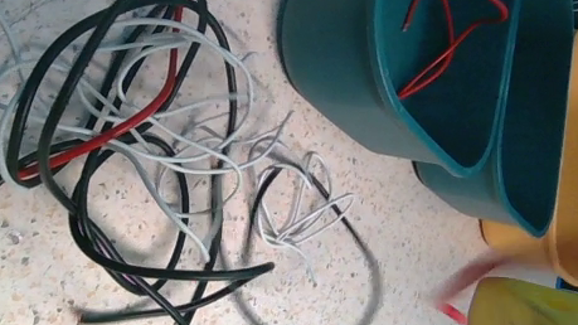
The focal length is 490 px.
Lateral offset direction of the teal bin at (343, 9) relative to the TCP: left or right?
right
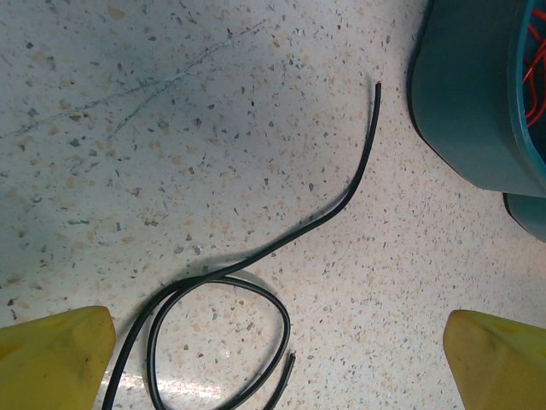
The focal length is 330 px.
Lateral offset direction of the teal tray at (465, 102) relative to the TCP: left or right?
right
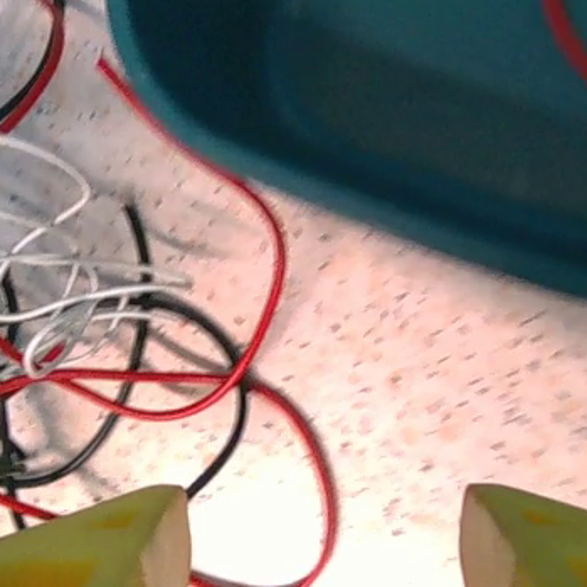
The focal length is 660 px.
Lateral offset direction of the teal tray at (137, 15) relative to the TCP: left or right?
left
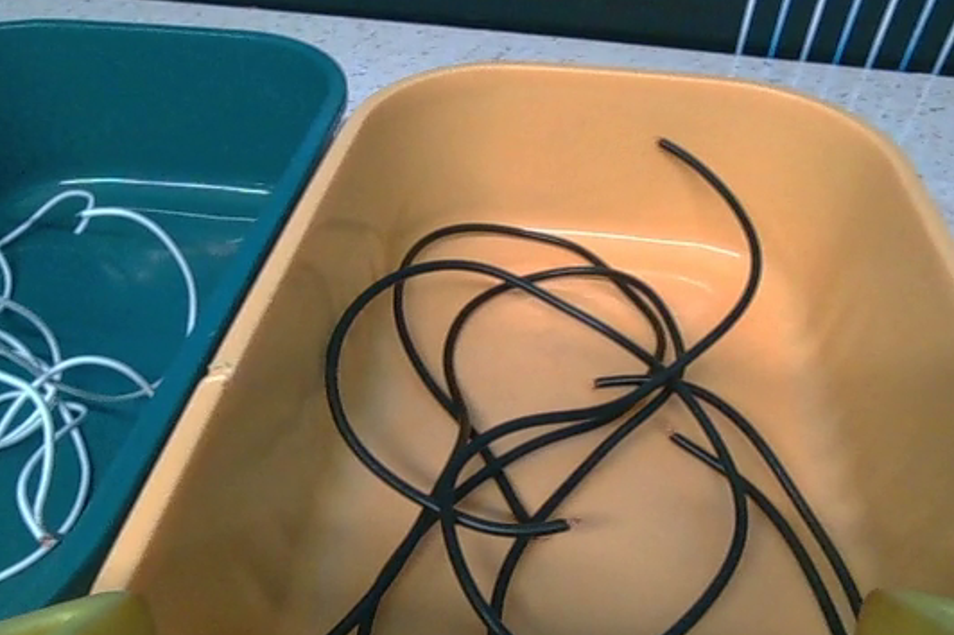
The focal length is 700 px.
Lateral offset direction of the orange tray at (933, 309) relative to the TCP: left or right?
right
